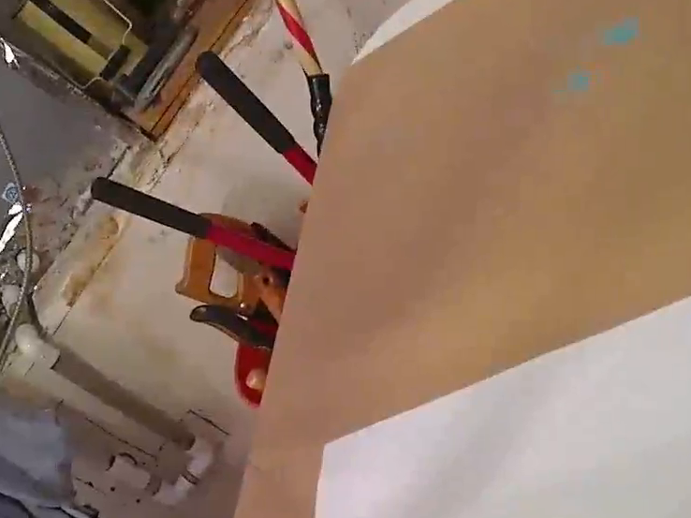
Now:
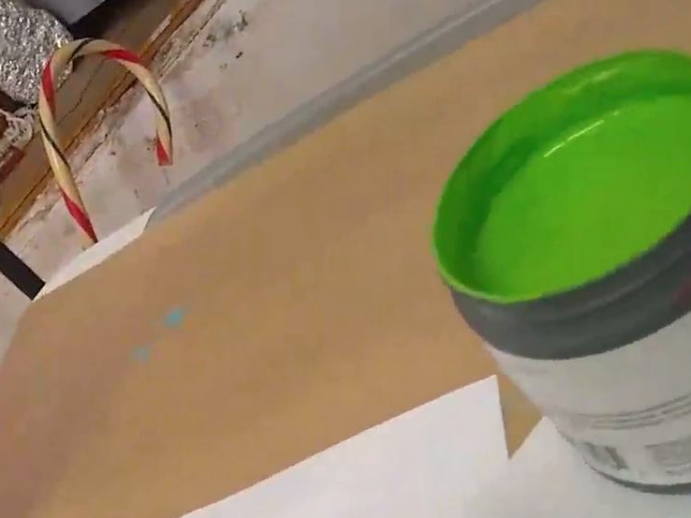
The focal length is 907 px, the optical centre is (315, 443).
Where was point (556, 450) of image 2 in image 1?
out of view
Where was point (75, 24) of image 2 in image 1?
out of view
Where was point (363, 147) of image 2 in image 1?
out of view
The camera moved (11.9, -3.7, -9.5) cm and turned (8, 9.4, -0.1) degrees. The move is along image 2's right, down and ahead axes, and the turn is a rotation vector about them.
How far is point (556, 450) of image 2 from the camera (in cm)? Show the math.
In image 1: out of view, so can't triangulate
Depth ~ 24.5 cm
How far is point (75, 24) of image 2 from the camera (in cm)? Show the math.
In image 1: out of view, so can't triangulate
Depth ~ 165.9 cm
